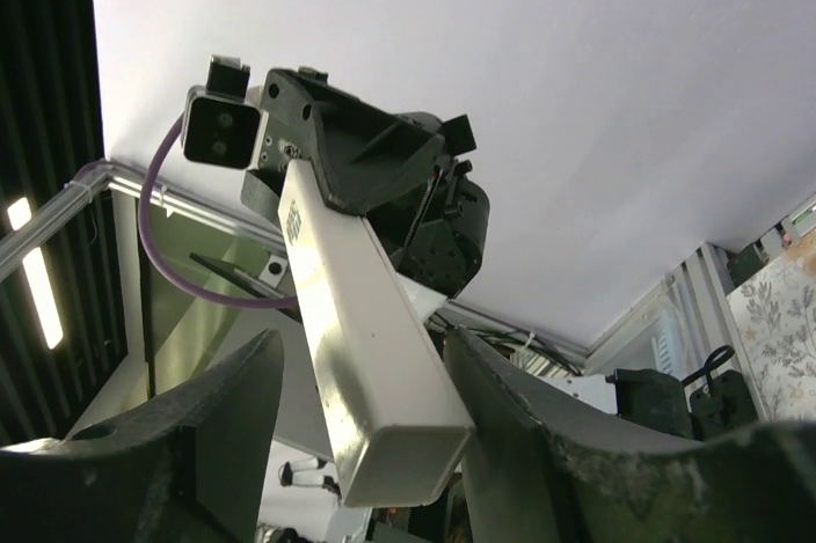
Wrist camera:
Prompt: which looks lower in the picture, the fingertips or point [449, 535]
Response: point [449, 535]

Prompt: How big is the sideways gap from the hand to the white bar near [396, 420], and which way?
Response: right by 0.3 inches

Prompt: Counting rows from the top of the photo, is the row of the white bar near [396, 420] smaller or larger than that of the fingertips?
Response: larger

